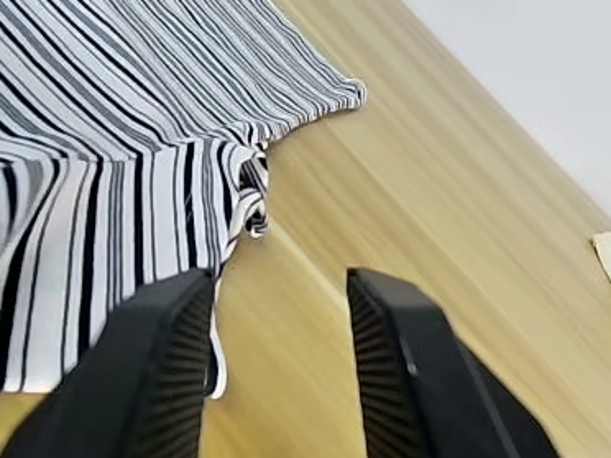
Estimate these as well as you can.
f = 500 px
Q: how far away is the surface at 225,342 from the camera in this shot
In inches, please.
A: 7.8
Q: the surface at 322,183 or the surface at 493,28 nearer to camera
A: surface at 322,183
Q: Distance of the surface at 317,284 relative to the surface at 225,342? In inches, please.
A: 2.9
Q: How long would a straight line from the surface at 493,28 to the surface at 293,201 be? In inches, please.
A: 20.2
